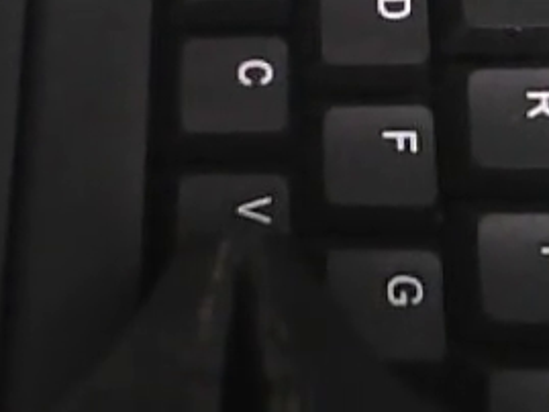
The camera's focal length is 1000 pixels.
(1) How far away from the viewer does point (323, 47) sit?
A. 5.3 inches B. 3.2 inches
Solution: A. 5.3 inches
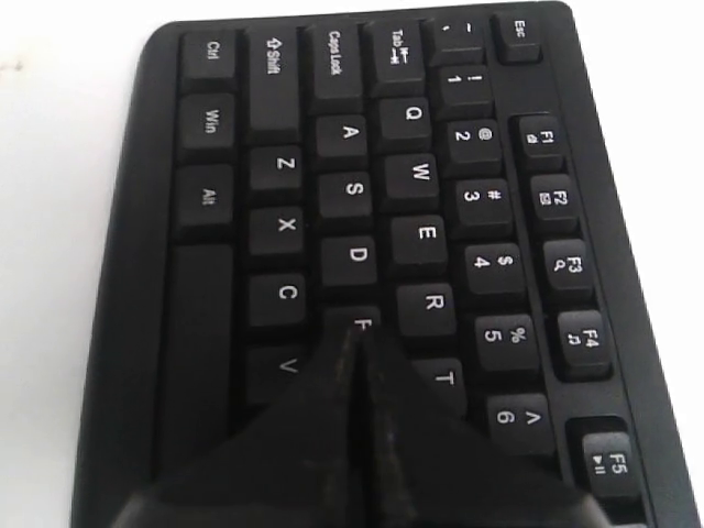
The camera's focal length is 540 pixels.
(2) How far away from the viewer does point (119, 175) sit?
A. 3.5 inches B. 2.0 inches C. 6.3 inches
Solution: C. 6.3 inches
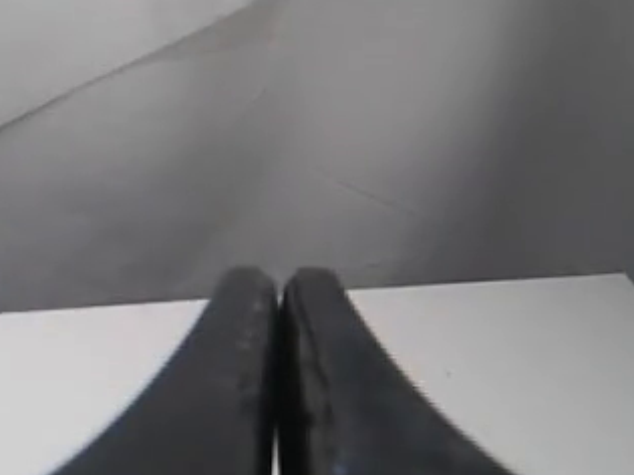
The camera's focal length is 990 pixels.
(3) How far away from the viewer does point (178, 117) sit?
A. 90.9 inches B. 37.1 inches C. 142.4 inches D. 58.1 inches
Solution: B. 37.1 inches
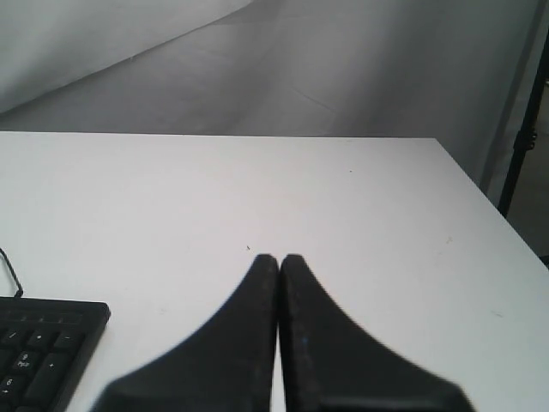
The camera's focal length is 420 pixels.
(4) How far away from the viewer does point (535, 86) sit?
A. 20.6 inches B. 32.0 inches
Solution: B. 32.0 inches
